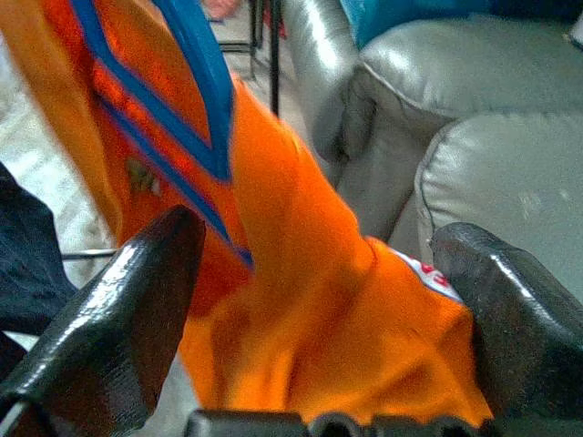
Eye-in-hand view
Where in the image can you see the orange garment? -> (x=301, y=309)
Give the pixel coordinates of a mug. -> I'd need a view that shows the mug, and this one doesn't.
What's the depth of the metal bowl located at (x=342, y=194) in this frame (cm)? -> This image doesn't seem to have a metal bowl in it.
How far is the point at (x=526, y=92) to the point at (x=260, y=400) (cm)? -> around 43.4 cm
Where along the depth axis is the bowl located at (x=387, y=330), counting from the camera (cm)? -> I can't tell, because I don't see any bowl.
